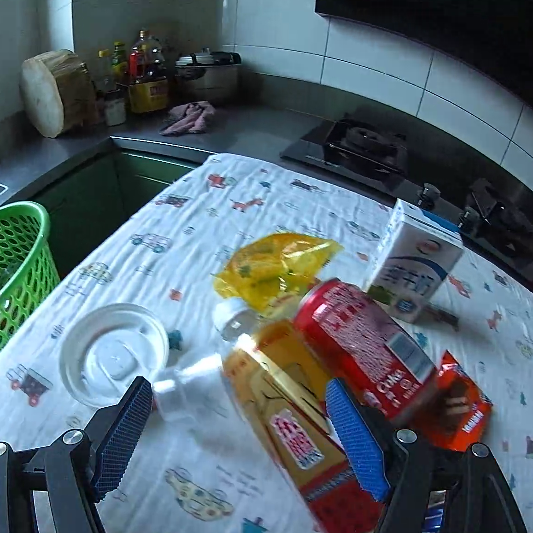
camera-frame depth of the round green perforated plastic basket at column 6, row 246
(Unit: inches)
15.2 inches
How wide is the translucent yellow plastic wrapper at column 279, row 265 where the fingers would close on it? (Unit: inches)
2.1 inches
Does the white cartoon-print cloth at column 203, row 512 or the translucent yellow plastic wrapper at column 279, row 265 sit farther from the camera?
the translucent yellow plastic wrapper
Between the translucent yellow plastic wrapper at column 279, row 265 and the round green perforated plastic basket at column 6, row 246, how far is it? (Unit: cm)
49.1 centimetres
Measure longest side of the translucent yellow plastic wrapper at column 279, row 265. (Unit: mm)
112 millimetres
